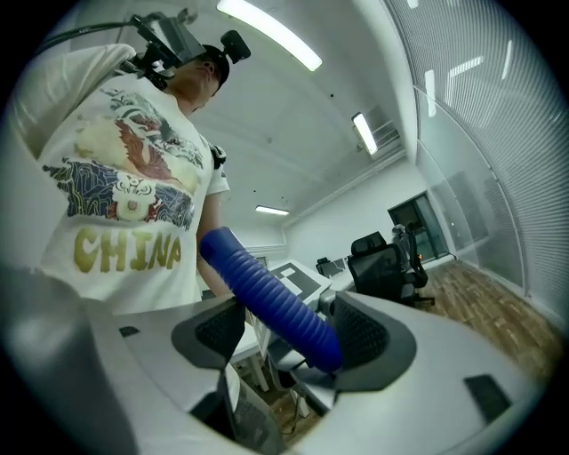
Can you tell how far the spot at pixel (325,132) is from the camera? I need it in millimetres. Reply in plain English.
The distance between the lens and the spot at pixel (325,132) is 2778 mm.
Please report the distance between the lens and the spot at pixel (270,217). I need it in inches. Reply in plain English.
From where the picture was taken, the spot at pixel (270,217) is about 223.0 in away.
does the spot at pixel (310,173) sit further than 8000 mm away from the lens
no
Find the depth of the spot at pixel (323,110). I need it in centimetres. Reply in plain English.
The spot at pixel (323,110) lies at roughly 224.3 cm from the camera.
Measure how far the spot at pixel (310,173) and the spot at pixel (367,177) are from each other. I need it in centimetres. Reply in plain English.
Going straight from the spot at pixel (310,173) to the spot at pixel (367,177) covers 175.6 cm.
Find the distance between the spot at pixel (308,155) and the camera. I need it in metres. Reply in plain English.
The camera sees the spot at pixel (308,155) at a depth of 3.344 m.
